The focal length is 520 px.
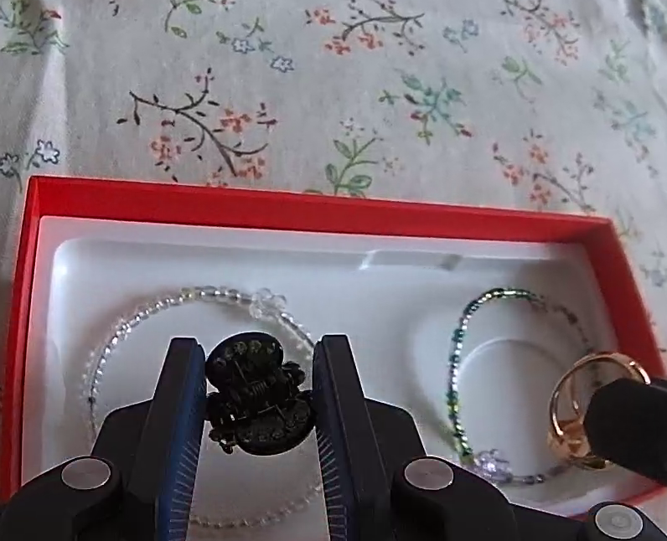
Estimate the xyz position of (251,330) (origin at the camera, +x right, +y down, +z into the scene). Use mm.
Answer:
(-21, 16, 158)

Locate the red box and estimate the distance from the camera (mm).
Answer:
(306,201), 158 mm

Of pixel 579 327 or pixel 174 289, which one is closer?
pixel 174 289

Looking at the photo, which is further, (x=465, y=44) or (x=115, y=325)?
(x=465, y=44)

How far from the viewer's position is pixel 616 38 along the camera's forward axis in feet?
1.10

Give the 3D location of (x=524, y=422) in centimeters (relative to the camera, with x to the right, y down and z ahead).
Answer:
(5.8, 4.7, 17.6)

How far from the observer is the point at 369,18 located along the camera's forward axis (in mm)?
273

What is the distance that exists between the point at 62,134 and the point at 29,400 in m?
0.11

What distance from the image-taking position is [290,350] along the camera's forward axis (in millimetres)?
160

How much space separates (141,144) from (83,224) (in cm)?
7.0

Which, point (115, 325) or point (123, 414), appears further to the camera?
point (115, 325)

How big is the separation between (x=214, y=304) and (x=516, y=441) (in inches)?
3.78

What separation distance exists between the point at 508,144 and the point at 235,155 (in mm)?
128

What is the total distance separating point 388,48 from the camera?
271mm

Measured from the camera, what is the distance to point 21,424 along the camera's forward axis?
115 mm

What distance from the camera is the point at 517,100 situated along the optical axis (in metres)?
0.28

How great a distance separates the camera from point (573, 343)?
0.630ft

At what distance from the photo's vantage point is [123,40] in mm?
224
